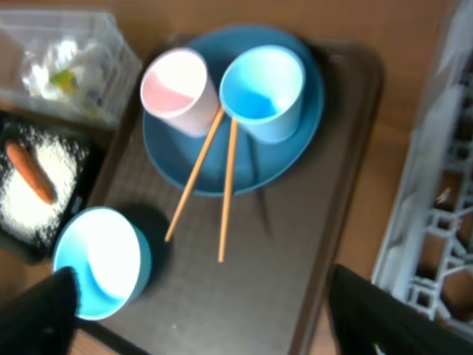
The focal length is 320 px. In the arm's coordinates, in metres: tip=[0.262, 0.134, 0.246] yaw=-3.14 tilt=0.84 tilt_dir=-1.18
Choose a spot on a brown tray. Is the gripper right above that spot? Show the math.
Brown tray: pixel (238, 306)
Spot straight below the gripper: (295, 287)
Gap right in the image ~ -0.058 m
Gap up in the image ~ -0.019 m
Image right, in the arm's axes = (cos(yaw), sin(yaw)) = (cos(-3.14), sin(-3.14)) = (-1.000, -0.002)
Image up, in the arm's axes = (-sin(yaw), cos(yaw)) = (0.002, -1.000)
Move = gap right * image right + gap up * image up = -0.058 * (-1.000, -0.002) + (-0.019) * (0.002, -1.000) = (0.058, 0.019) m
Target = tip + move = (0.262, 0.134) + (0.058, 0.019) = (0.320, 0.153) m
Length of the move = sqrt(0.058**2 + 0.019**2) = 0.061 m
Lined up (within 0.02 m)? 0.061 >= 0.02, so no
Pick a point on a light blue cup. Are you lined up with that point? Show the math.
Light blue cup: pixel (262, 84)
Spot straight below the gripper: (295, 287)
Gap right in the image ~ -0.008 m
Gap up in the image ~ 0.196 m
Image right, in the arm's axes = (cos(yaw), sin(yaw)) = (cos(-3.14), sin(-3.14)) = (-1.000, -0.002)
Image up, in the arm's axes = (-sin(yaw), cos(yaw)) = (0.002, -1.000)
Move = gap right * image right + gap up * image up = -0.008 * (-1.000, -0.002) + 0.196 * (0.002, -1.000) = (0.008, -0.196) m
Target = tip + move = (0.262, 0.134) + (0.008, -0.196) = (0.270, -0.062) m
Length of the move = sqrt(0.008**2 + (-0.196)**2) = 0.196 m
Lined up (within 0.02 m)? 0.196 >= 0.02, so no
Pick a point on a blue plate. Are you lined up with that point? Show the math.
Blue plate: pixel (264, 159)
Spot straight below the gripper: (295, 287)
Gap right in the image ~ -0.020 m
Gap up in the image ~ 0.134 m
Image right, in the arm's axes = (cos(yaw), sin(yaw)) = (cos(-3.14), sin(-3.14)) = (-1.000, -0.002)
Image up, in the arm's axes = (-sin(yaw), cos(yaw)) = (0.002, -1.000)
Move = gap right * image right + gap up * image up = -0.020 * (-1.000, -0.002) + 0.134 * (0.002, -1.000) = (0.020, -0.134) m
Target = tip + move = (0.262, 0.134) + (0.020, -0.134) = (0.282, 0.000) m
Length of the move = sqrt(0.020**2 + (-0.134)**2) = 0.135 m
Lined up (within 0.02 m)? 0.135 >= 0.02, so no
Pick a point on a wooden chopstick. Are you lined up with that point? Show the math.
Wooden chopstick: pixel (194, 174)
Spot straight below the gripper: (295, 287)
Gap right in the image ~ -0.085 m
Gap up in the image ~ 0.111 m
Image right, in the arm's axes = (cos(yaw), sin(yaw)) = (cos(-3.14), sin(-3.14)) = (-1.000, -0.002)
Image up, in the arm's axes = (-sin(yaw), cos(yaw)) = (0.002, -1.000)
Move = gap right * image right + gap up * image up = -0.085 * (-1.000, -0.002) + 0.111 * (0.002, -1.000) = (0.085, -0.111) m
Target = tip + move = (0.262, 0.134) + (0.085, -0.111) = (0.347, 0.023) m
Length of the move = sqrt(0.085**2 + (-0.111)**2) = 0.140 m
Lined up (within 0.02 m)? 0.140 >= 0.02, so no
